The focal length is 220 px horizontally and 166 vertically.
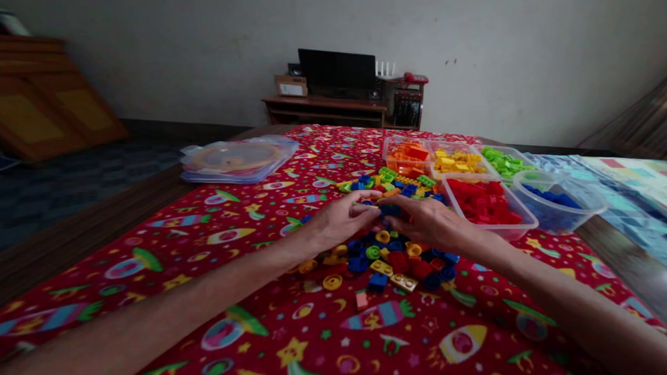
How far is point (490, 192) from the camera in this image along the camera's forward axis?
32.5 cm

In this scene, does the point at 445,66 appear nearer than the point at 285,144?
No

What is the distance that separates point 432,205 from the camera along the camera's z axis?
0.231m

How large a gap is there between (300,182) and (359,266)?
0.276m

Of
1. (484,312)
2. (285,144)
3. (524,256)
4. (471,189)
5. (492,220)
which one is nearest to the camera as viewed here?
(524,256)

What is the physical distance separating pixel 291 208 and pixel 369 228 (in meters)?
0.170

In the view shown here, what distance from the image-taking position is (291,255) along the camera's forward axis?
0.808 feet

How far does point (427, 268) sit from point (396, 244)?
5.9 cm

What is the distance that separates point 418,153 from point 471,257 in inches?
13.65

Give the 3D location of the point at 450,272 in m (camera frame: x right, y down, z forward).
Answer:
(0.149, 0.150, 0.265)

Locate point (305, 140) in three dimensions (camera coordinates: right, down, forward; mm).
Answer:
(-79, -188, 705)

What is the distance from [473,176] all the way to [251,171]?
1.525 feet

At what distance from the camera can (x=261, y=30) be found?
1586 mm

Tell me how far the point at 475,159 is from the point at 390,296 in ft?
1.396

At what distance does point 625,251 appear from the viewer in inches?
9.46

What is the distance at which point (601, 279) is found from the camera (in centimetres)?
21.7

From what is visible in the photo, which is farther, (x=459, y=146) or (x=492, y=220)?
(x=459, y=146)

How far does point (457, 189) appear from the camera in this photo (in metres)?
0.342

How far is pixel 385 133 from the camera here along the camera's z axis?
761mm

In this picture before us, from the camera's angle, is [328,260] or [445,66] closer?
[328,260]

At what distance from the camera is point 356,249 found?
315 millimetres

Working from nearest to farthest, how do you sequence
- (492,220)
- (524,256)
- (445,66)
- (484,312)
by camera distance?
(524,256) → (484,312) → (492,220) → (445,66)

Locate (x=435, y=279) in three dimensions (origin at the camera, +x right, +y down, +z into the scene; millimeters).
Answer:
(125, 155, 263)
